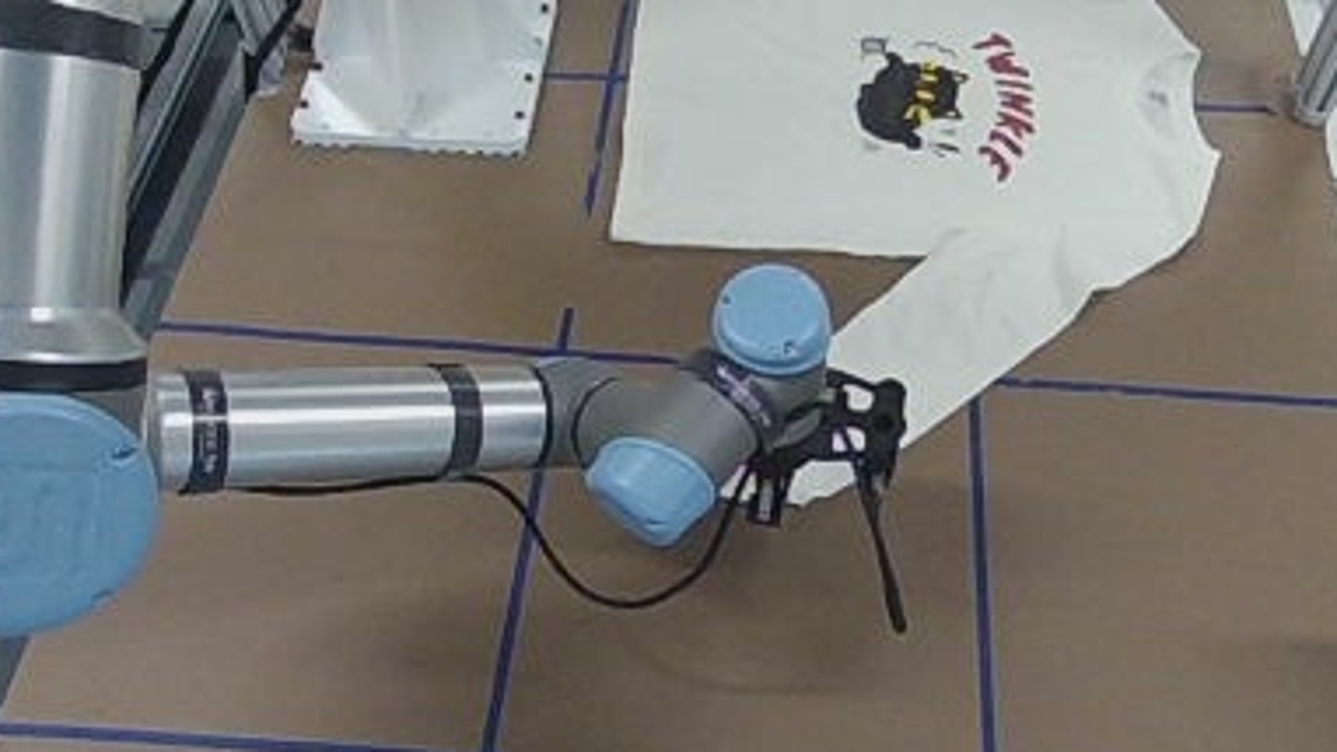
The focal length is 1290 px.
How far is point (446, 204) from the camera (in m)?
1.367
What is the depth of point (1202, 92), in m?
1.482
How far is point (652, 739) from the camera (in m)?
1.035
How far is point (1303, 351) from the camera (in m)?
1.266
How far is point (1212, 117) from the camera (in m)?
1.453
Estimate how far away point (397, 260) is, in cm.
132.9
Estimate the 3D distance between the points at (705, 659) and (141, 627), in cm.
47.7
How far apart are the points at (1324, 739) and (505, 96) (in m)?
1.039
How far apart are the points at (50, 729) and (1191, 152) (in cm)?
123.7
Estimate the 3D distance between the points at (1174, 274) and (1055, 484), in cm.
29.3
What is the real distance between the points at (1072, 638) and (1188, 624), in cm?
10.1
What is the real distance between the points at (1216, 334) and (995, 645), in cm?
41.9
